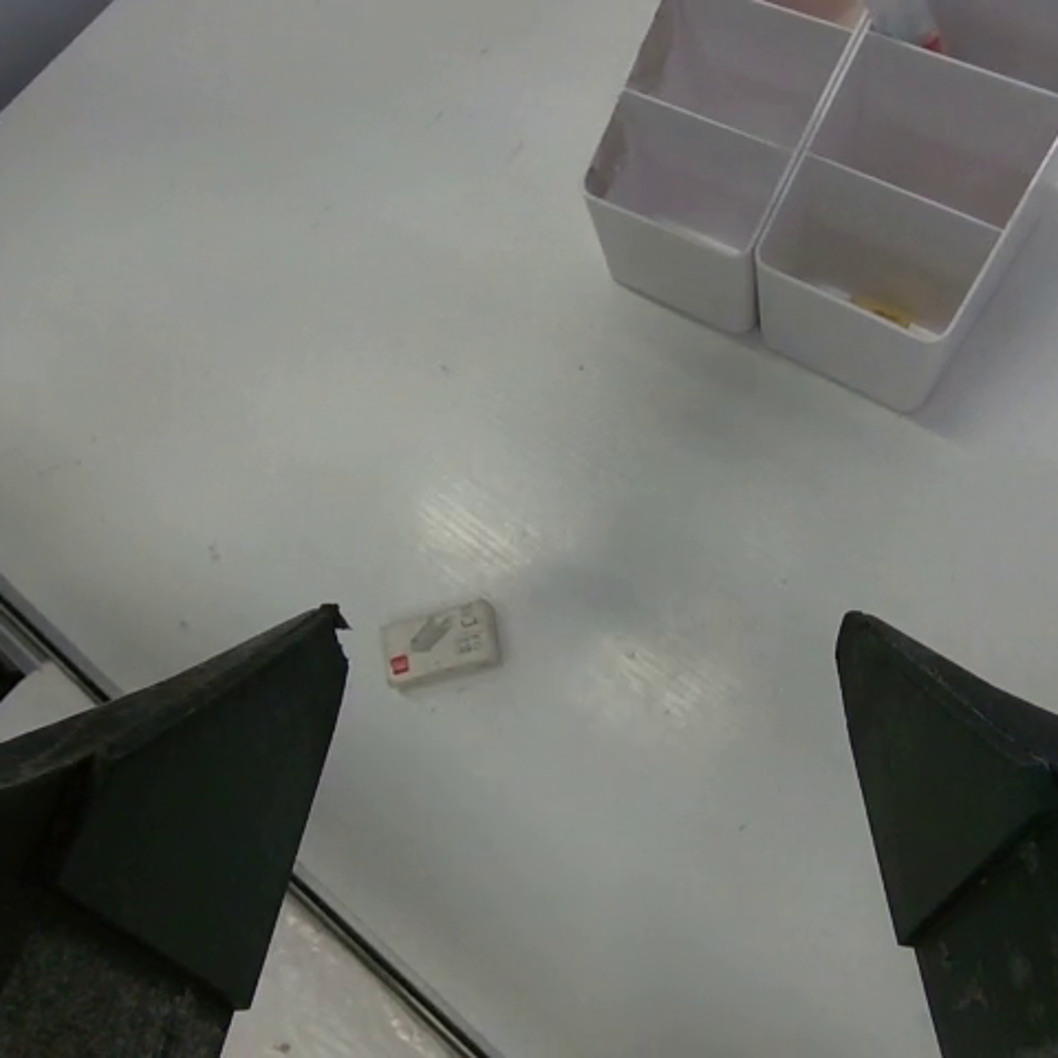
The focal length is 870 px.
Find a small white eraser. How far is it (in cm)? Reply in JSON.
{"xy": [441, 644], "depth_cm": 41.1}
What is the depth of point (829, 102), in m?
0.373
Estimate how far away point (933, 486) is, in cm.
41.3
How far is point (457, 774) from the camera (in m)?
0.405
